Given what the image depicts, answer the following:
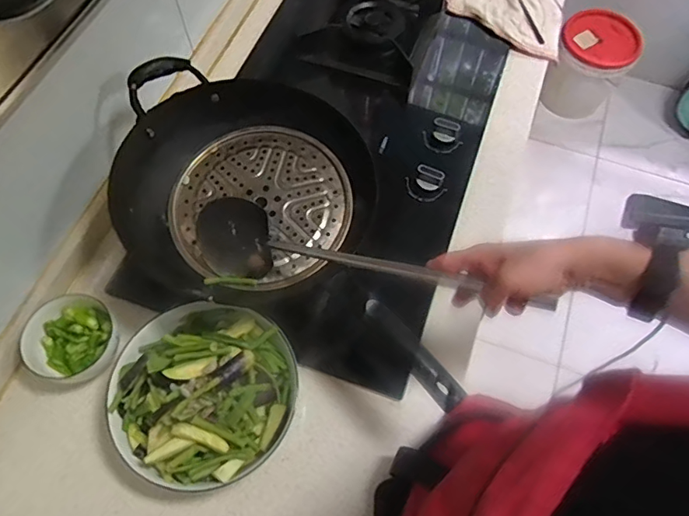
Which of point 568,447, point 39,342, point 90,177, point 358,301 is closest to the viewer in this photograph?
point 568,447

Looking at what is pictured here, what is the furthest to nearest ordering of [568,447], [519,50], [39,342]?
1. [519,50]
2. [39,342]
3. [568,447]

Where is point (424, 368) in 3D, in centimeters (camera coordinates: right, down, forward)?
(8.2, 11.3, 51.1)

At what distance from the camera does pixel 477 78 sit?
2.10 m

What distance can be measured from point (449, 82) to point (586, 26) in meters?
0.76

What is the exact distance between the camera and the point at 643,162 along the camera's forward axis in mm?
1500

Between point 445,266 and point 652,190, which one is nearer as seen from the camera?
point 445,266

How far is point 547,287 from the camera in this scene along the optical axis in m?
0.46

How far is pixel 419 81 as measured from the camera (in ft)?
7.35

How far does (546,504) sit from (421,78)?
7.187 feet

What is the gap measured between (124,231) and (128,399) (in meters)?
0.20

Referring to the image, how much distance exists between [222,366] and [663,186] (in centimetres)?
147.2

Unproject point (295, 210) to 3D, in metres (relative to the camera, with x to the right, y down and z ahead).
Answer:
(-0.066, -0.064, 0.668)

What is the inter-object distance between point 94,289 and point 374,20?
632 millimetres

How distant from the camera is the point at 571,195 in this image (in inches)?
61.33

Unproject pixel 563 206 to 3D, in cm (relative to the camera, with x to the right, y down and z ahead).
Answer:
(68.3, -16.1, 156.6)

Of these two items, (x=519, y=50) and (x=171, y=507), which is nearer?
(x=171, y=507)

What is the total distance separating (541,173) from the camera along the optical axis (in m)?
1.58

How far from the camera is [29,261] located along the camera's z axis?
69.7 cm

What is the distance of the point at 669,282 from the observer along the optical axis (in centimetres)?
42.0

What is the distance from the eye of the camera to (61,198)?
70.5 cm

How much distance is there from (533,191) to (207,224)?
1.25m

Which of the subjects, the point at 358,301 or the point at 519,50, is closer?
the point at 358,301
